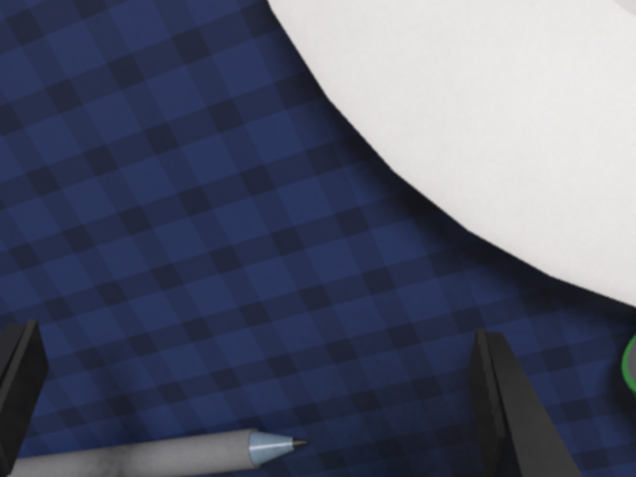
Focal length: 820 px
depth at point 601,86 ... 5.2 inches
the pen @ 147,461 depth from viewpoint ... 7.7 inches
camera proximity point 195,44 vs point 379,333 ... point 195,44
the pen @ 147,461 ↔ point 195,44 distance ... 3.9 inches
